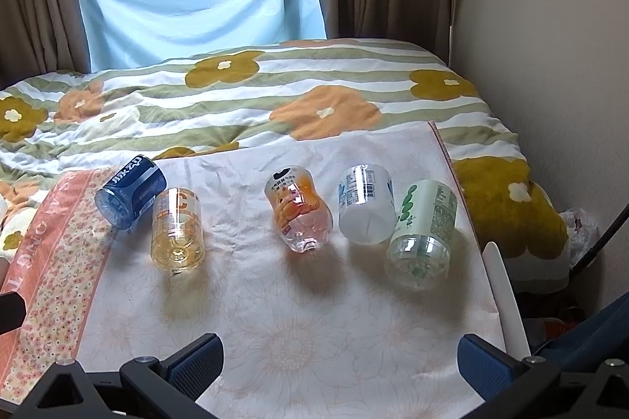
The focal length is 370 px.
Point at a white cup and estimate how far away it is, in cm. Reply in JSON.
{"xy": [366, 204], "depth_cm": 36.7}
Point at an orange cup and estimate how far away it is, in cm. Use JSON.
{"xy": [299, 210], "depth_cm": 36.0}
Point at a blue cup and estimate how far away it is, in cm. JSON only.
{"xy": [132, 192], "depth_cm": 40.1}
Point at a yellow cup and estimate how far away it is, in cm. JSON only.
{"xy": [176, 231], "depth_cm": 35.5}
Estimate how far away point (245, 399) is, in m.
0.297
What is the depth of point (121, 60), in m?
1.365
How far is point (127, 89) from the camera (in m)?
1.030
